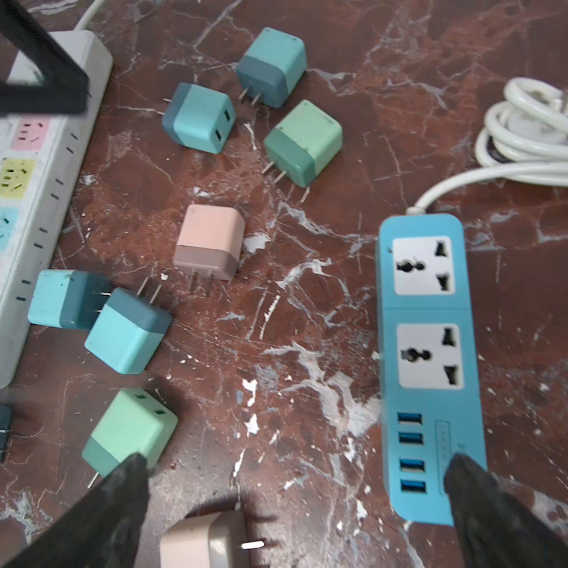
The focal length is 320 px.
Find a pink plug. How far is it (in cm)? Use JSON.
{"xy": [203, 540], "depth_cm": 18.2}
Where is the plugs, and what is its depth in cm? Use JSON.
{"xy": [129, 330], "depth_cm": 22.1}
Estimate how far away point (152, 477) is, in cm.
22.2
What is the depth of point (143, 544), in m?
0.213
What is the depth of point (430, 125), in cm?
24.7
